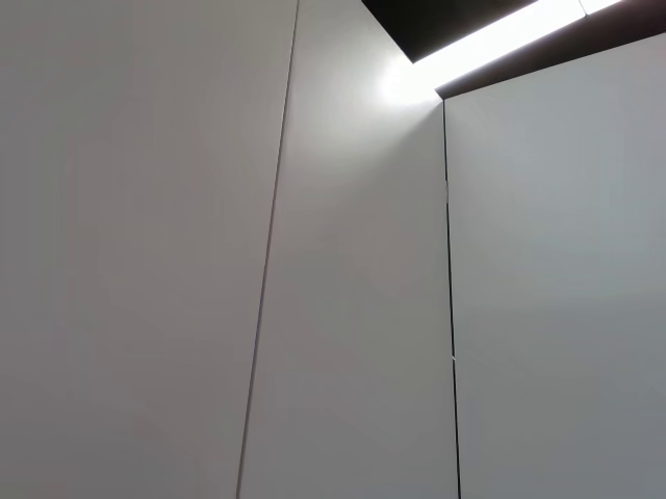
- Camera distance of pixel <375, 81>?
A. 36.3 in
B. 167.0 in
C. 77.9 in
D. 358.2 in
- A
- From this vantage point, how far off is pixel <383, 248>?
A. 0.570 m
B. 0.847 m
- B
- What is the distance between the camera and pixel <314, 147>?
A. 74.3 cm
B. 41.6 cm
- A
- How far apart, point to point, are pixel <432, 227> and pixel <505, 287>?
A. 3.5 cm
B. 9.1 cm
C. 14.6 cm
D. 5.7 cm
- C
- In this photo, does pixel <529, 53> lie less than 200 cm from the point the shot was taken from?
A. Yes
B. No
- B
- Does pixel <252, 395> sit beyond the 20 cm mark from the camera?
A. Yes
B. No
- A
